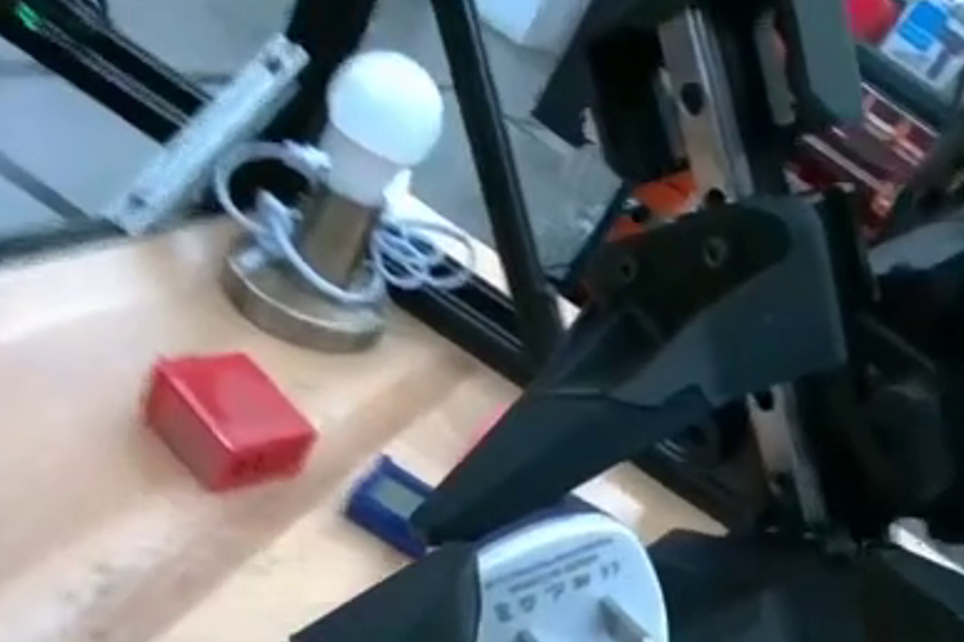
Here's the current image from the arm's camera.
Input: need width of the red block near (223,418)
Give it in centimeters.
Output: The real width of the red block near (223,418) is roughly 6.3 centimetres.
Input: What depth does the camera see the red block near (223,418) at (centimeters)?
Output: In this image, the depth of the red block near (223,418) is roughly 32.4 centimetres.
